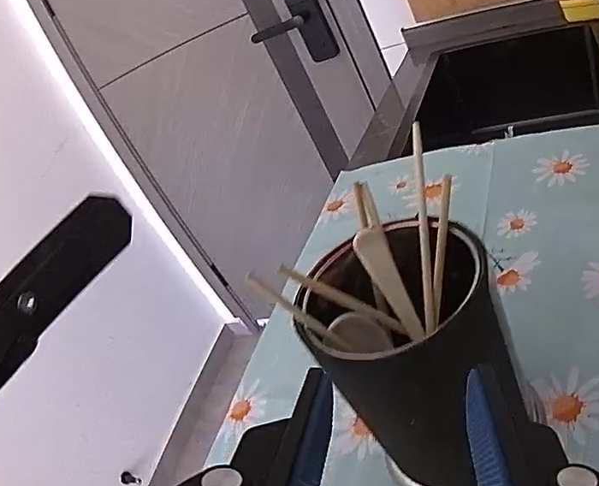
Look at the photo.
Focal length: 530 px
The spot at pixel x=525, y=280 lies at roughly 43 centimeters from the camera.
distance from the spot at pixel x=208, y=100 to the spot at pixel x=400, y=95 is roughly 67 centimeters
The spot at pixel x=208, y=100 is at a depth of 138 centimeters.
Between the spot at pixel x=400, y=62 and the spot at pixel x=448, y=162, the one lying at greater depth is the spot at pixel x=400, y=62.
